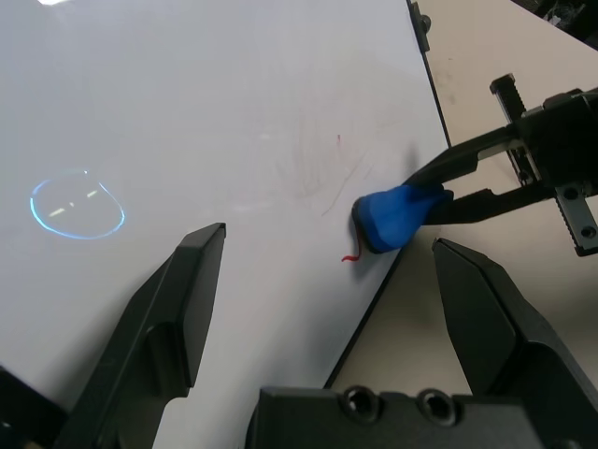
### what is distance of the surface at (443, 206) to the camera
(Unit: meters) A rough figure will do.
Its depth is about 0.24m.

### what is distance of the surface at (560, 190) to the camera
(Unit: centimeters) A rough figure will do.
Roughly 18cm from the viewpoint.

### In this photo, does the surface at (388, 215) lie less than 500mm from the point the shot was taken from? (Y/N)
Y

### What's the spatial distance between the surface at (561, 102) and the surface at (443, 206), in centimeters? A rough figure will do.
My estimate is 8cm.

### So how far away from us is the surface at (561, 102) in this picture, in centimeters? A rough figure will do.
Roughly 18cm.

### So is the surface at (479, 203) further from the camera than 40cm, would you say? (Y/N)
N

